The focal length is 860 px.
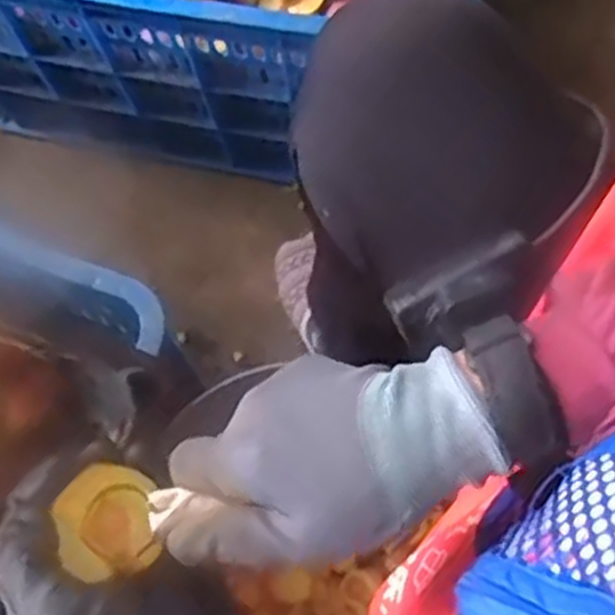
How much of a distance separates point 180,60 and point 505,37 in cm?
37.5

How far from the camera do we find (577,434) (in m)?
0.342

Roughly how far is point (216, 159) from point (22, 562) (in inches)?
25.88

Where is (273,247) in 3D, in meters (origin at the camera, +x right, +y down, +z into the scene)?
(-0.036, -0.067, 0.923)

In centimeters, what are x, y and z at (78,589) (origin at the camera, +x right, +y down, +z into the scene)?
(-8.8, 10.7, 34.1)

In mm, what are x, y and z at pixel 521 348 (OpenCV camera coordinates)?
(86, 15, 342)

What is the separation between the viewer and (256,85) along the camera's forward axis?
0.749 meters

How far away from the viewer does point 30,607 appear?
0.329 m

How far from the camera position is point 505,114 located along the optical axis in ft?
1.421

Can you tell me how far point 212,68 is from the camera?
0.741 meters

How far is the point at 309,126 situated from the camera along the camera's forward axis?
1.572 feet

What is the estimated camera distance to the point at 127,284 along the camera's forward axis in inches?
23.00

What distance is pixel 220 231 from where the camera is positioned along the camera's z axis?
93.3cm

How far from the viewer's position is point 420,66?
0.435m
